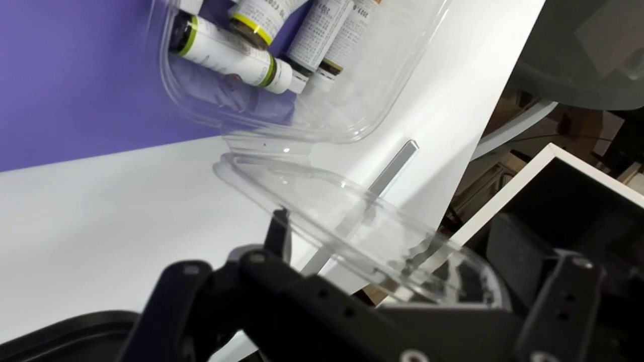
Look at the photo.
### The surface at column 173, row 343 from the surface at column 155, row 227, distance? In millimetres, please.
244mm

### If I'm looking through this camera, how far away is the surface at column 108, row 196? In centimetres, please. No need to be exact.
26cm

